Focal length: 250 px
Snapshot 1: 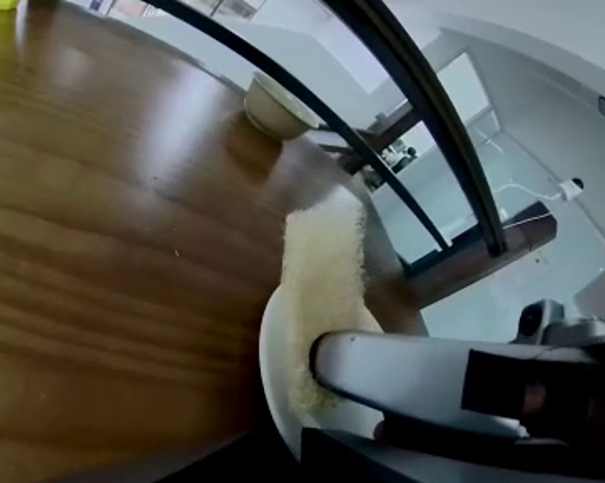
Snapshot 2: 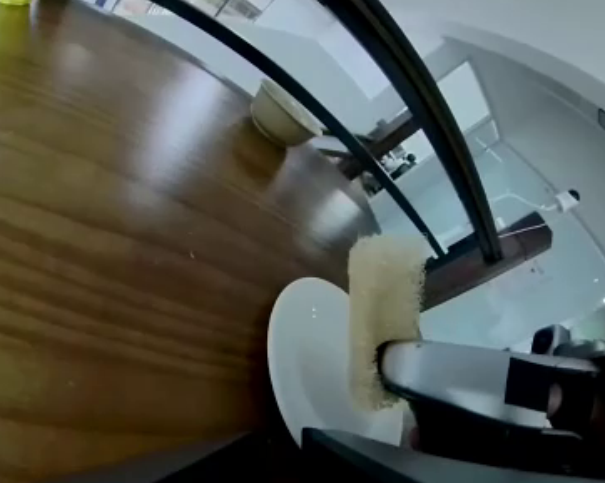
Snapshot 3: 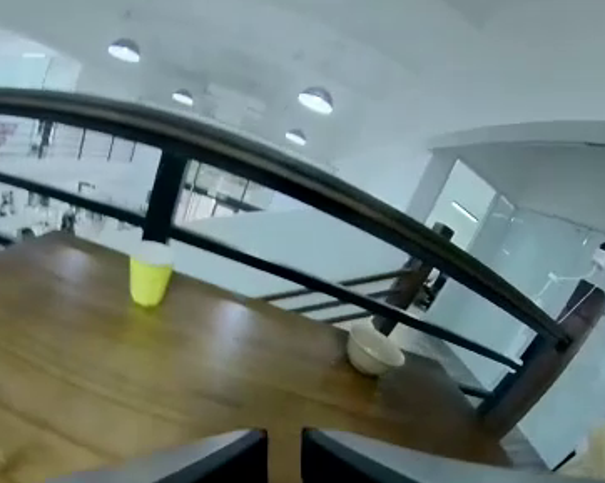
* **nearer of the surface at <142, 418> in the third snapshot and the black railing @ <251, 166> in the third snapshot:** the surface at <142, 418> in the third snapshot
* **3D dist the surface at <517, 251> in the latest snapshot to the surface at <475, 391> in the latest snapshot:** 139 inches
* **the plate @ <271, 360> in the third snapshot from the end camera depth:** 5 inches
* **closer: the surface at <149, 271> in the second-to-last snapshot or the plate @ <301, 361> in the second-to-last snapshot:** the surface at <149, 271> in the second-to-last snapshot
